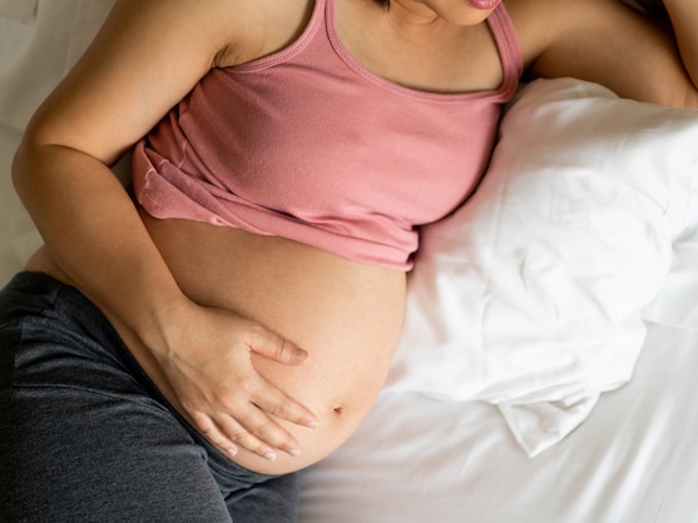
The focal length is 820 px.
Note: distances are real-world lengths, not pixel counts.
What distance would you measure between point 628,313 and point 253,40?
611 mm

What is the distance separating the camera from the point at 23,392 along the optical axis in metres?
0.93

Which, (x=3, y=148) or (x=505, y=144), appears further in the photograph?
(x=3, y=148)

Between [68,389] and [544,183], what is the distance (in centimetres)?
64

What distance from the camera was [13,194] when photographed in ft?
4.49

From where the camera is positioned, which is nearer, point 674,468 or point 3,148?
point 674,468

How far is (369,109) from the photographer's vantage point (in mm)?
1048

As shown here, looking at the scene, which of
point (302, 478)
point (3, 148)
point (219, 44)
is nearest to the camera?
point (219, 44)

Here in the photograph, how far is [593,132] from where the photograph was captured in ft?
3.47

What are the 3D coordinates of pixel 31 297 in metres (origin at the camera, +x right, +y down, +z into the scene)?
(-0.40, 0.05, 1.04)

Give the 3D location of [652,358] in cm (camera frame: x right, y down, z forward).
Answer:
(42, 14, 114)

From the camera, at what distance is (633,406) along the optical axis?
3.63ft

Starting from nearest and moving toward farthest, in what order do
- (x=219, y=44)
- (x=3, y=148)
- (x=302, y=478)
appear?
(x=219, y=44) < (x=302, y=478) < (x=3, y=148)

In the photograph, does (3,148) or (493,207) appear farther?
(3,148)

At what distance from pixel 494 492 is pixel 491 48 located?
0.60 metres

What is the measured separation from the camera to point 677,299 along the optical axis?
1159 millimetres

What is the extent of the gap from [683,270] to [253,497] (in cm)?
68

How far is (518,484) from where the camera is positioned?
108 cm

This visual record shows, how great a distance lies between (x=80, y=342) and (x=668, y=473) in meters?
0.76

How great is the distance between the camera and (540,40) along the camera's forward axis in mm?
1139

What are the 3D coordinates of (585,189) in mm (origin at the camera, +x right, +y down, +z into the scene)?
(305, -93, 1052)

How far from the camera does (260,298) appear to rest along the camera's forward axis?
102 centimetres

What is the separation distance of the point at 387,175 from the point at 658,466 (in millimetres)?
511
